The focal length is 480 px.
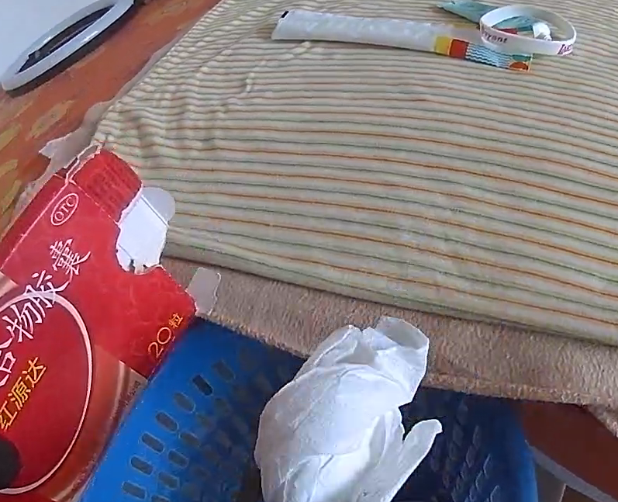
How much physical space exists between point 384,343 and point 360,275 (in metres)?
0.074

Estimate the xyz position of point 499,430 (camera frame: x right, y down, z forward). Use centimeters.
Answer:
(9.1, 8.1, 20.1)

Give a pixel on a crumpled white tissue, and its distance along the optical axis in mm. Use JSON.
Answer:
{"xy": [338, 433], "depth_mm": 102}

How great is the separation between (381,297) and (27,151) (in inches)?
16.58

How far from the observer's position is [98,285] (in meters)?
0.151

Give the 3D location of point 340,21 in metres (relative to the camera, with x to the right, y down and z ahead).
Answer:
(0.024, -0.181, 0.342)

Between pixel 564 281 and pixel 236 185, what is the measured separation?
175mm

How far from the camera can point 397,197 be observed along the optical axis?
226 mm

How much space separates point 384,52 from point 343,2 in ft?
0.382

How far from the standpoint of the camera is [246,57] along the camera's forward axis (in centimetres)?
36.3

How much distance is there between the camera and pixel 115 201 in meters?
0.156

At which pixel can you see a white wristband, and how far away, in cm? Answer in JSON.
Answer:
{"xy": [528, 31], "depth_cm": 28.1}

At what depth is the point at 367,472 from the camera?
0.098 metres

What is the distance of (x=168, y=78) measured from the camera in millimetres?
378

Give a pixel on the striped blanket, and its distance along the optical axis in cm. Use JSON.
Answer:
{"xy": [454, 154], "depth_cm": 23.7}

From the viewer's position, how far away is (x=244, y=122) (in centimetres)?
29.6

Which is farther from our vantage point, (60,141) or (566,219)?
(60,141)

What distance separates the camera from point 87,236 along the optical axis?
0.149 metres

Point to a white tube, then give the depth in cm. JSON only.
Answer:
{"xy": [361, 29], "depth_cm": 33.0}

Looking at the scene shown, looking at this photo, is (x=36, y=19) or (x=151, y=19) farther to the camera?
(x=36, y=19)

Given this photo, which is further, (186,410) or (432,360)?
(186,410)
